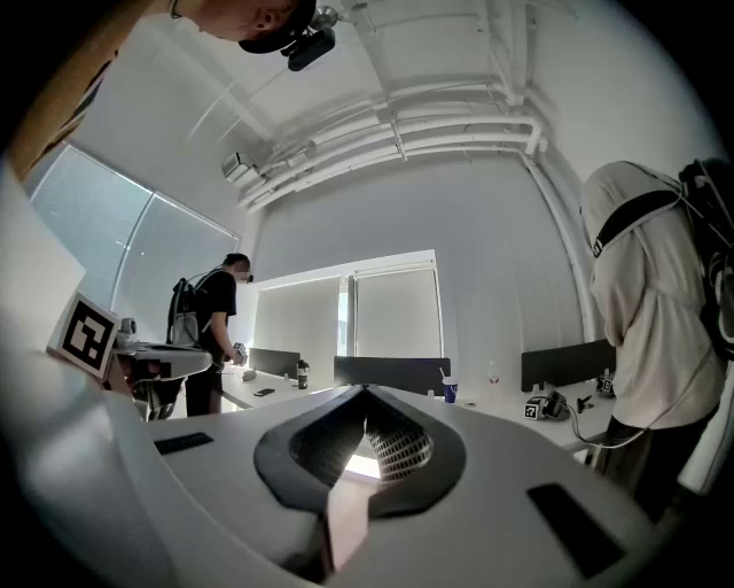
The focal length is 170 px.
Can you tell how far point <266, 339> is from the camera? 181.6 cm
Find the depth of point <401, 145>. 129.3 cm
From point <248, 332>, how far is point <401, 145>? 265.7 cm
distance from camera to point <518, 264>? 100.5 cm
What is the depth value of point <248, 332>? 191.1 cm
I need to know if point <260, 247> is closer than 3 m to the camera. Yes
